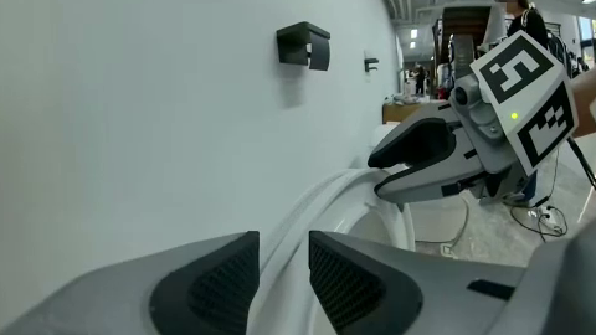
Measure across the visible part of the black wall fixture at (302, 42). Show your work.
Actual size ≈ 12.4 cm
Endpoints: (302, 22), (302, 66)
Size in the image = 66 - 22 = 44 px
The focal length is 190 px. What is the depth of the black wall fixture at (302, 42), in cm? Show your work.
Distance = focal length × actual size / size in the image = 190 × 12.4 / 44 = 53.5 cm
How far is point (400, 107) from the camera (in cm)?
195.8
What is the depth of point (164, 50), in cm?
28.9
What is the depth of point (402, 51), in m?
5.13
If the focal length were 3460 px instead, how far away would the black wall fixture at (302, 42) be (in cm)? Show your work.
Distance = focal length × actual size / size in the image = 3460 × 12.4 / 44 = 975.1 cm
